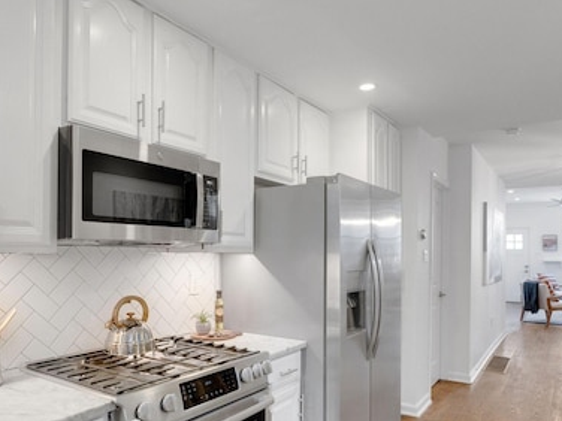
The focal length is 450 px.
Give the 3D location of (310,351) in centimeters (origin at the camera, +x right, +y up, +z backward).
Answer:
(16, -77, -240)

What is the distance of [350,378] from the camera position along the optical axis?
2.44 metres

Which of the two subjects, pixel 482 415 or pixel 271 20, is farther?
pixel 482 415

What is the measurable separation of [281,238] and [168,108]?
0.91 meters

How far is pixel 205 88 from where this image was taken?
234 centimetres

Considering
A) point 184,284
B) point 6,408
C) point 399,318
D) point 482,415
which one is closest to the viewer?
point 6,408

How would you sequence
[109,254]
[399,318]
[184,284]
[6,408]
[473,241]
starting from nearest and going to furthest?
[6,408] → [109,254] → [184,284] → [399,318] → [473,241]

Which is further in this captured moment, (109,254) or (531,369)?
(531,369)

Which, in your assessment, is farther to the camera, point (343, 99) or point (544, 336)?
point (544, 336)

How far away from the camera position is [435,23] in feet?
7.28

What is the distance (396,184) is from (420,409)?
1982 mm

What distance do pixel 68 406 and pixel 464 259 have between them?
440 centimetres

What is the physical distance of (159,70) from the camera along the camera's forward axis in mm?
2087

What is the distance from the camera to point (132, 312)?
7.14 feet

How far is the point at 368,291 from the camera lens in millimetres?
2620

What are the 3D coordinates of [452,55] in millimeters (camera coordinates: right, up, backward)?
(952, 850, -2580)

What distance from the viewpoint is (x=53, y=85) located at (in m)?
1.68

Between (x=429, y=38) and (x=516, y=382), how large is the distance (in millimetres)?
4045

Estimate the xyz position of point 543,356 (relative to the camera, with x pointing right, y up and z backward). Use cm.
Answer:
(357, -199, -597)

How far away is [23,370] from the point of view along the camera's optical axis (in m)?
1.74

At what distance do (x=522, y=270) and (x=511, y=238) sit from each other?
0.86 metres

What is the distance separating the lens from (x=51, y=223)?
1643 mm

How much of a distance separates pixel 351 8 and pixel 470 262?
3.56m
